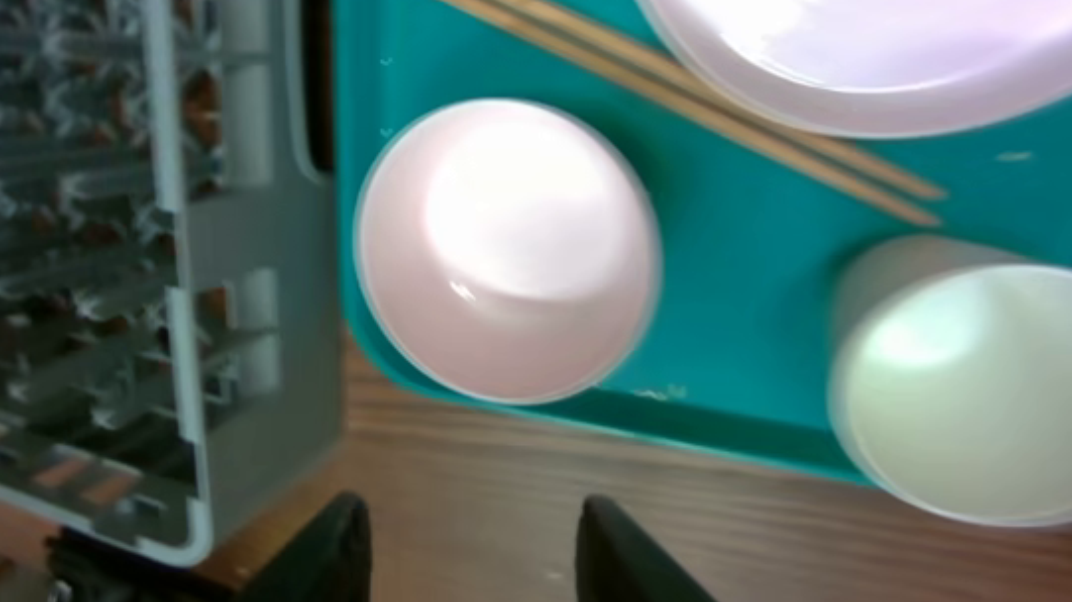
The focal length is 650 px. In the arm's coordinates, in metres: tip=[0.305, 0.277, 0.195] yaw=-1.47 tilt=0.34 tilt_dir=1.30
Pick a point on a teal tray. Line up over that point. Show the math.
Teal tray: pixel (716, 391)
Spot straight below the gripper: (616, 248)
Error right in the picture ≈ 0.046 m
Error up in the picture ≈ -0.063 m
Picture right, in the arm's axes = (cos(yaw), sin(yaw)) = (cos(-1.47), sin(-1.47)) = (0.101, -0.995)
Picture up, in the arm's axes = (-sin(yaw), cos(yaw)) = (0.995, 0.101)
Move = error right · picture right + error up · picture up = 0.046 · (0.101, -0.995) + (-0.063) · (0.995, 0.101) = (-0.058, -0.052) m
Target = tip + move = (0.305, 0.277) + (-0.058, -0.052) = (0.247, 0.225) m
Distance to move = √((-0.058)² + (-0.052)²) = 0.078 m
Lined up to begin with (within 0.02 m)? 0.078 ≥ 0.02, so no
